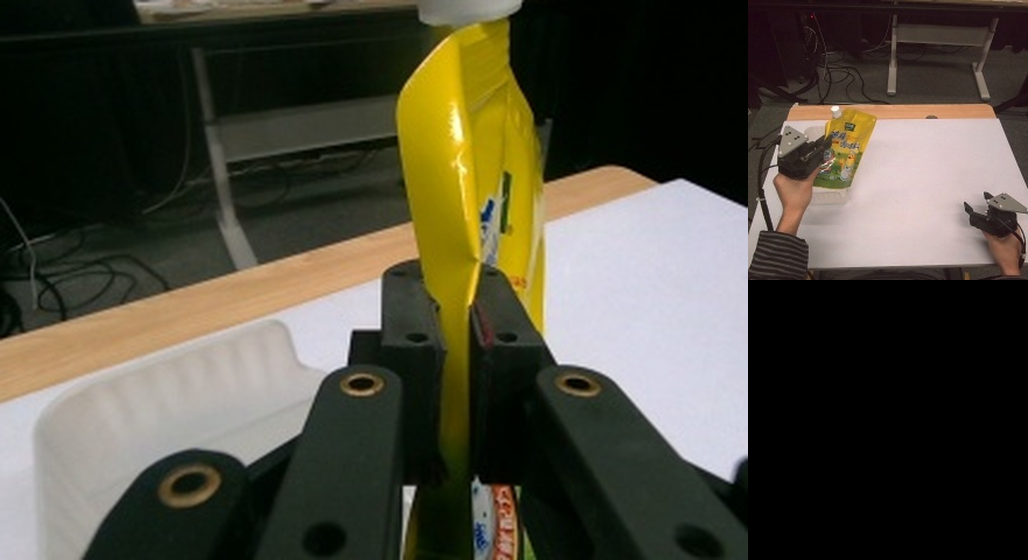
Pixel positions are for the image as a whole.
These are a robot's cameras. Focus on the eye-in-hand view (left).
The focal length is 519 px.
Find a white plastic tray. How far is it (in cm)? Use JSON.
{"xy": [170, 417], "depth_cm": 27.7}
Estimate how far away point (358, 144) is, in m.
2.072
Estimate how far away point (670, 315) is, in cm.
42.8
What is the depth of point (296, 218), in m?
1.741
